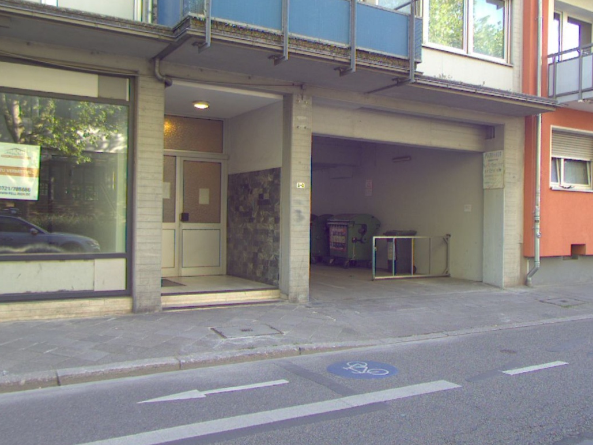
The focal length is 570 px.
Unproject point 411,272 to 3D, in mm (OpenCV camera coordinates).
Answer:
(2682, 1131, 13390)

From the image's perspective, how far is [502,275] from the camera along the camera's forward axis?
482 inches

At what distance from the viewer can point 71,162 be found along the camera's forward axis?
39.6 feet

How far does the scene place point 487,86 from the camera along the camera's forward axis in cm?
1059

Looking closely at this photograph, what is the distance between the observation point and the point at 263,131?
10.1 m

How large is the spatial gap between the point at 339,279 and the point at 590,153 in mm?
7290

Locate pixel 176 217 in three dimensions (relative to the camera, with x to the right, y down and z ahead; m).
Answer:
(-2.34, -0.11, 11.01)

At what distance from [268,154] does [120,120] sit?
8.43 feet

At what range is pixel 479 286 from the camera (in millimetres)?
11650

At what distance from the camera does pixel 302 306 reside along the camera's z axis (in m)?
8.81

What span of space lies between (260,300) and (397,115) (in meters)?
4.71

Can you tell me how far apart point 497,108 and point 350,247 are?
526cm

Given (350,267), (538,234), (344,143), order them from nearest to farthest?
(538,234), (350,267), (344,143)

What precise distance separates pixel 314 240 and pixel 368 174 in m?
2.39

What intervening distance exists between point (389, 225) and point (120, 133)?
8.05m

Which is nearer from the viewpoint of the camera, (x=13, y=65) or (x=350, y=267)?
(x=13, y=65)

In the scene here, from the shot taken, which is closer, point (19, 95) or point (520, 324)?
point (19, 95)

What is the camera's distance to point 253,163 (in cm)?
1042

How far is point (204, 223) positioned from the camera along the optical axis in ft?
37.1

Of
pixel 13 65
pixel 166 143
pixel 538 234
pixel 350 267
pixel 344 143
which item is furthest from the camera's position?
pixel 344 143

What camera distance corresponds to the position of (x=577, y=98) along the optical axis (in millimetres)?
12379

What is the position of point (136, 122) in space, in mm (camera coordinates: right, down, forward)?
(-2294, -1381, 8083)

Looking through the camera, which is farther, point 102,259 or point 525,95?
point 525,95
